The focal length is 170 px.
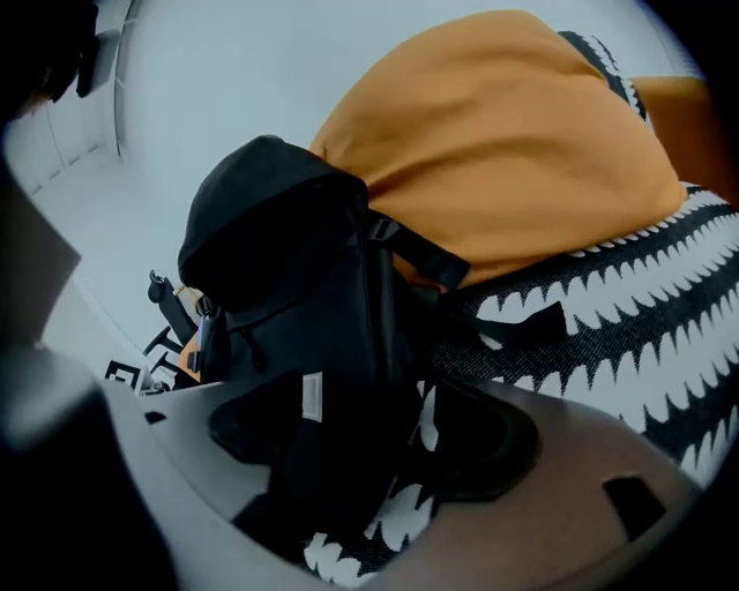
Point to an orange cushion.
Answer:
[497, 150]

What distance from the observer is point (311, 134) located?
0.366 meters
